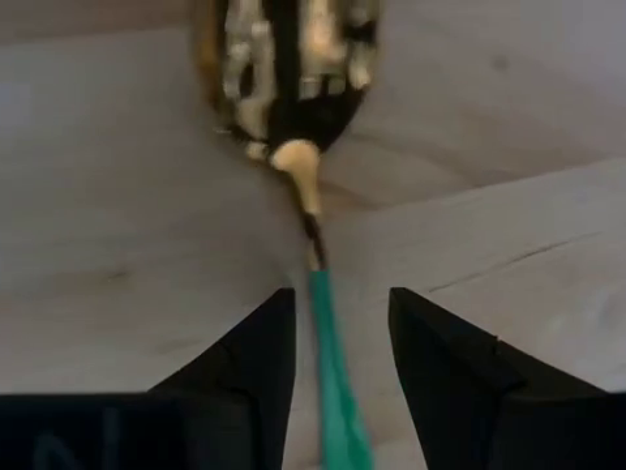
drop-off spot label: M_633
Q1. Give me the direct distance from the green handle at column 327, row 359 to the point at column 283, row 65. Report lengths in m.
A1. 0.079

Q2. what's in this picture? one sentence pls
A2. A shiny gold utensil with a teal handle lies on a pale wooden surface, with two black gripper fingers at the bottom of the view.

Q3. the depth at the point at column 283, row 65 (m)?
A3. 0.082

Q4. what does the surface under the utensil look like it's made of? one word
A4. Wood

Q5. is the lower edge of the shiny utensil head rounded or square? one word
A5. Rounded

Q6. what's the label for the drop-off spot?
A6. The drop-off spot label is M_633.

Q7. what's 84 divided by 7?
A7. 84 divided by 7 is 12.

